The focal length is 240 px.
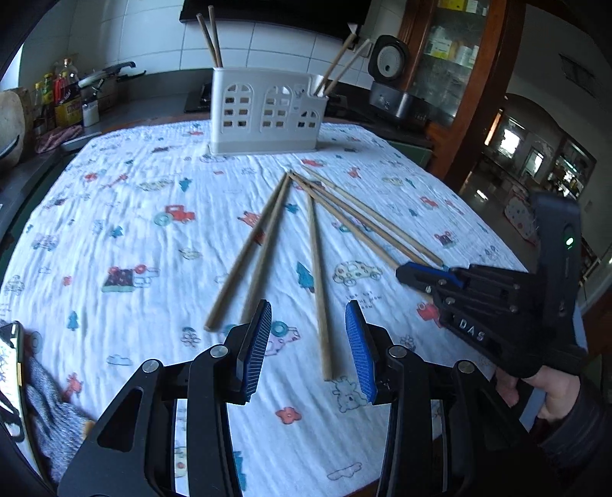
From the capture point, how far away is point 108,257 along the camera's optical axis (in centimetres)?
16.1

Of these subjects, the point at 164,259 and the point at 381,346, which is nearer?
the point at 381,346

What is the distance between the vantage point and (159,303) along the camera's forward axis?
149 millimetres

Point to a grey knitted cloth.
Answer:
(49, 413)

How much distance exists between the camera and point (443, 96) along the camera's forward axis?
94.0cm

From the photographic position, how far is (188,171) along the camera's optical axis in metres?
0.29

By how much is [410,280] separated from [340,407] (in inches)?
4.78

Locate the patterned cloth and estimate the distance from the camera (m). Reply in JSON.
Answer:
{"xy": [134, 229], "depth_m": 0.193}

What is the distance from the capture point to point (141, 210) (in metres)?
0.21

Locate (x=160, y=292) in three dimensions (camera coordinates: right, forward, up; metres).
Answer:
(-0.116, 0.156, -0.035)

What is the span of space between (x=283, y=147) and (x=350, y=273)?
0.27 metres

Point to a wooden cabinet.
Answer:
[455, 69]

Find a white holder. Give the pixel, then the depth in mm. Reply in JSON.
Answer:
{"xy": [268, 114], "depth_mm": 322}

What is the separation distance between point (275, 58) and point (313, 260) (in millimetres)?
1191

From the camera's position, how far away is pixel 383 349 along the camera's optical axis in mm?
81

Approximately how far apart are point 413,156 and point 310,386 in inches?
43.55

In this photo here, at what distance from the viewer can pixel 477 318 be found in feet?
0.37

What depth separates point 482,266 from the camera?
0.18 metres

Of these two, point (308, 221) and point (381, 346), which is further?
point (308, 221)

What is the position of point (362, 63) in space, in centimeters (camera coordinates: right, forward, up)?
(32.0, 105.2, 108.7)

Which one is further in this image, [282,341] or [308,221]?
[308,221]
